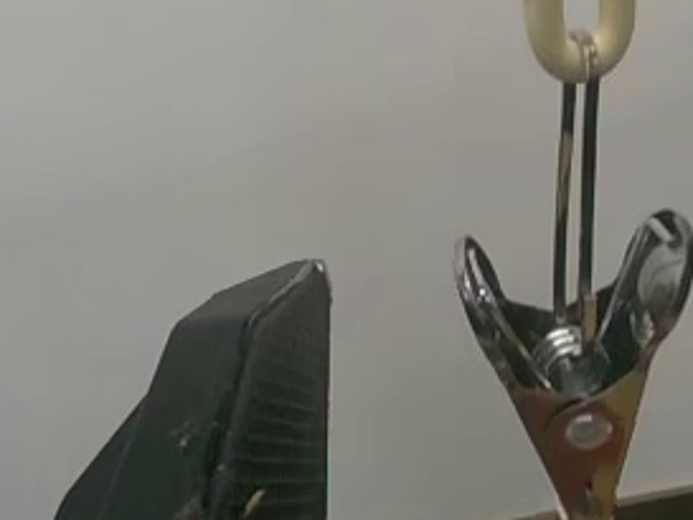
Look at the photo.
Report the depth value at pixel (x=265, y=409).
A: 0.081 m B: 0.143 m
A
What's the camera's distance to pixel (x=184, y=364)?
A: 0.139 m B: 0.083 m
B
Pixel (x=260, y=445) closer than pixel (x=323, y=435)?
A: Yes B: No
A
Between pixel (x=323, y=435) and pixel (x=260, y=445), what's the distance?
0.022 m
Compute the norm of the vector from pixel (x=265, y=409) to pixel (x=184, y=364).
0.008 m
